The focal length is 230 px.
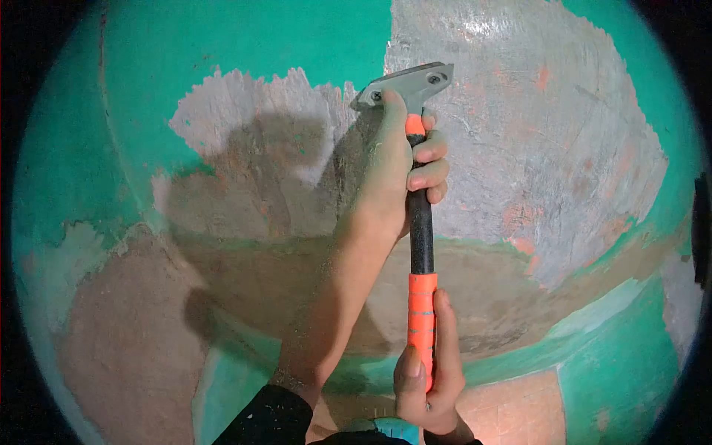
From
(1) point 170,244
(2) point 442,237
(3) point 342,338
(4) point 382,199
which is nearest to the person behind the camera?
(4) point 382,199

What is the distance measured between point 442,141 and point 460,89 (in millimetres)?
103

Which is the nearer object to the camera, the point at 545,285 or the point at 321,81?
the point at 321,81

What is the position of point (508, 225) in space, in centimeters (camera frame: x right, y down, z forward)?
(24.5, -0.9, 32.5)

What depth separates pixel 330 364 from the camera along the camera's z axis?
25.2 cm

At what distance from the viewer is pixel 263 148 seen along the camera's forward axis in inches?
10.59

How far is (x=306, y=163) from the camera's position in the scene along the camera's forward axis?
284 millimetres

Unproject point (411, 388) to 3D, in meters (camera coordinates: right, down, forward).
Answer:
(0.040, 0.127, 0.149)

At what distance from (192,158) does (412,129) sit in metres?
0.32

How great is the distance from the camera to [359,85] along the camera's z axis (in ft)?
0.70

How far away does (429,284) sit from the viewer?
17.3cm

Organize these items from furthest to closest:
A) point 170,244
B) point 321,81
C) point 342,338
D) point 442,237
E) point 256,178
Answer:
1. point 170,244
2. point 442,237
3. point 256,178
4. point 342,338
5. point 321,81

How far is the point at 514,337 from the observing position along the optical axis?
65.1 centimetres

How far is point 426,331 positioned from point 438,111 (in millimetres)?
230

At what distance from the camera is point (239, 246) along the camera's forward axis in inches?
15.83

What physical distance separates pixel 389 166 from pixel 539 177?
265 millimetres

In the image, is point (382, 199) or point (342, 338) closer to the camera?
point (382, 199)

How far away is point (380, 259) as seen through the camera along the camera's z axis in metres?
0.21

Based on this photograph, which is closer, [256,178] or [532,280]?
[256,178]

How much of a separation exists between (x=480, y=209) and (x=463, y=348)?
24.29 inches

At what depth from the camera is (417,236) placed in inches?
7.01

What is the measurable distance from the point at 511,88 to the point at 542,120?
0.07 m

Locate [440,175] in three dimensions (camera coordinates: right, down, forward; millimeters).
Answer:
(66, -46, 179)
